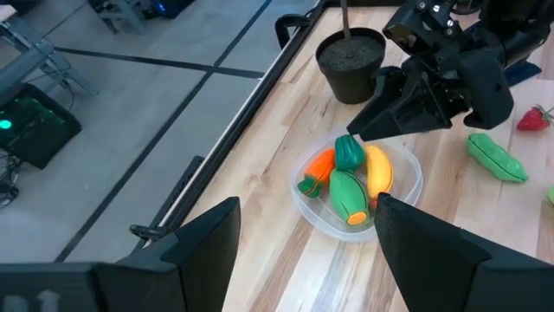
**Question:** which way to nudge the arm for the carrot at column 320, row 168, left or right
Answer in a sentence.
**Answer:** To grasp the carrot at column 320, row 168, the jaws have to slide right.

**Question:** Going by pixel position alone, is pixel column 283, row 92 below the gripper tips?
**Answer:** No.

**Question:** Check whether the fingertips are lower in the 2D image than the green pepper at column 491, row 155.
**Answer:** Yes.

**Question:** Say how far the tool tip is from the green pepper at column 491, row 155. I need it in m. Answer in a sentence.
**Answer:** The gap between the jaw tips and the green pepper at column 491, row 155 is about 0.401 meters.

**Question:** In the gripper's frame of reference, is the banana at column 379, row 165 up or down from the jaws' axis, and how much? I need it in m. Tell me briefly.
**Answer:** You'd move 0.097 meters down.

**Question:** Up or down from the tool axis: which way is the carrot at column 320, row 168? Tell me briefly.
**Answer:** The gripper should go down.

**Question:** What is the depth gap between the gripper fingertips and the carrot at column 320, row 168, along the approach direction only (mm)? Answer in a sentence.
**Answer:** The gripper's remaining advance to be level with the carrot at column 320, row 168 is 313 millimeters.

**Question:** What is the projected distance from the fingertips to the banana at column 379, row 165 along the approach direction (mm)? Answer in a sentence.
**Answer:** The gripper's remaining advance to be level with the banana at column 379, row 165 is 294 millimeters.

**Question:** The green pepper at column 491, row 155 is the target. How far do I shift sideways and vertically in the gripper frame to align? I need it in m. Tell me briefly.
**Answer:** You'd move 0.286 meters to the right and 0.073 meters down.

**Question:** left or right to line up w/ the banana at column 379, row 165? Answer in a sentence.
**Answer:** For alignment with the banana at column 379, row 165, the direction of travel is right.

